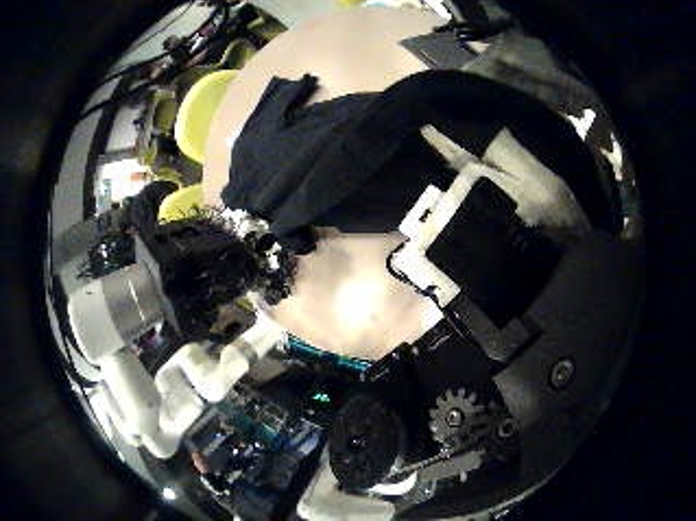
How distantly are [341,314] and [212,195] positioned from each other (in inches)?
19.94

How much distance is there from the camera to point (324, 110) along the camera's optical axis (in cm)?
20.0

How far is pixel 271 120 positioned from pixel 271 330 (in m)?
0.56

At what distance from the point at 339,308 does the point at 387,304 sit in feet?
0.33

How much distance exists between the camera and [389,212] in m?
0.23

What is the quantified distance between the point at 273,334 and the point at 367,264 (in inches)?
16.11

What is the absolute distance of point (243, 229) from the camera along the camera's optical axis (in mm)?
193

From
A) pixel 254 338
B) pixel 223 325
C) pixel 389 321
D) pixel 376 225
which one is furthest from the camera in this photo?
pixel 223 325

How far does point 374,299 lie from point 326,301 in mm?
103

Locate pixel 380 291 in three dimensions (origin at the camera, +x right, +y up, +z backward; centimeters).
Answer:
(5.8, -5.4, -28.6)

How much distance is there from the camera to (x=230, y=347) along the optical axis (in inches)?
14.52

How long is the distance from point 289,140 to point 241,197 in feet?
0.59

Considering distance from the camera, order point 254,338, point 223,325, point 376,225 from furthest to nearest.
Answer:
point 223,325 → point 254,338 → point 376,225

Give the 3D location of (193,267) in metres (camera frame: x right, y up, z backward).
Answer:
(-0.155, -0.008, -0.125)

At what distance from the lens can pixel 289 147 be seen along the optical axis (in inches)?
9.34

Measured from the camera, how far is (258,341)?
1.410 ft

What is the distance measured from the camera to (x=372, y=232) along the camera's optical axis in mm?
258

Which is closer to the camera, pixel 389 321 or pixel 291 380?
pixel 389 321

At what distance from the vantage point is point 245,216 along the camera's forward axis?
206 millimetres

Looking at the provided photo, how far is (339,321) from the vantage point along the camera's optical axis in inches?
13.35

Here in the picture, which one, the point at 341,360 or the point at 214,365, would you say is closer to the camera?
the point at 214,365

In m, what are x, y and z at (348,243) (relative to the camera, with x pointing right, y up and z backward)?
(0.000, 0.030, -0.283)
